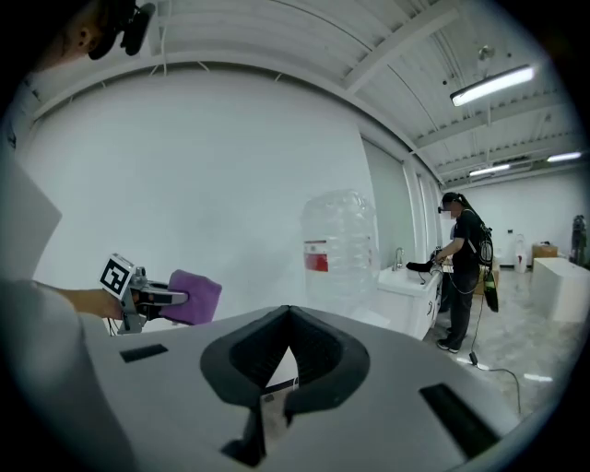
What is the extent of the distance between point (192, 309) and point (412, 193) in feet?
10.151

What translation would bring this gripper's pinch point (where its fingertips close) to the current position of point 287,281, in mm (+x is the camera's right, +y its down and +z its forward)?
(-33, 212, 712)

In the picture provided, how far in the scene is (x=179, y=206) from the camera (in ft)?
1.979

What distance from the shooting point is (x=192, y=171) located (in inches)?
25.00

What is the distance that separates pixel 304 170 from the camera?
932 millimetres

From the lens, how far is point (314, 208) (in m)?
0.472

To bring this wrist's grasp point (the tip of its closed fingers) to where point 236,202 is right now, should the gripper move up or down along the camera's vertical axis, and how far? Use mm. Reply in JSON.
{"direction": "up", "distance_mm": 249}

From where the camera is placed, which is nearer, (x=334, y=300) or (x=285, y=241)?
(x=334, y=300)

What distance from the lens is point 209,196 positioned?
2.209ft

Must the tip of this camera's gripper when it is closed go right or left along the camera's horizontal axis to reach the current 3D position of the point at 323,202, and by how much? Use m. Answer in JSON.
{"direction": "right", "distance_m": 0.106}

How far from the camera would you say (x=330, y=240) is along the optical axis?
0.414 metres

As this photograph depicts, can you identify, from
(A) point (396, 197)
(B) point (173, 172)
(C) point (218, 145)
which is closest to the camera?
(B) point (173, 172)

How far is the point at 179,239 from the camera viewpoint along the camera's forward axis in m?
0.597

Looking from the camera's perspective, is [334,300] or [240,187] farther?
[240,187]

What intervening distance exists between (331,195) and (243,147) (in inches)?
27.31

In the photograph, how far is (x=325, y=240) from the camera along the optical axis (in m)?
0.418

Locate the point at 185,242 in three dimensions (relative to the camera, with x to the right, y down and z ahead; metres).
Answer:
(-0.551, 0.027, 0.610)

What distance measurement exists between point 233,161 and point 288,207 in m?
0.435

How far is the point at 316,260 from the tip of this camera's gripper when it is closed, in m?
0.338

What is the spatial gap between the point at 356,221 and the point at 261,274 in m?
0.571

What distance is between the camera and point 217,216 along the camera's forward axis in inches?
27.01

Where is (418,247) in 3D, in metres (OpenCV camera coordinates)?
(2.184, 0.173, 1.955)

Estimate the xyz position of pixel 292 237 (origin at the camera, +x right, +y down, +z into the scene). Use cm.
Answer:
(-0.7, -0.1, 85.6)

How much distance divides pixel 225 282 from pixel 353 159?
145.3 centimetres

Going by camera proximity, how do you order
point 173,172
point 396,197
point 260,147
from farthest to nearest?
point 396,197, point 260,147, point 173,172

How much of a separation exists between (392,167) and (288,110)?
1899 mm
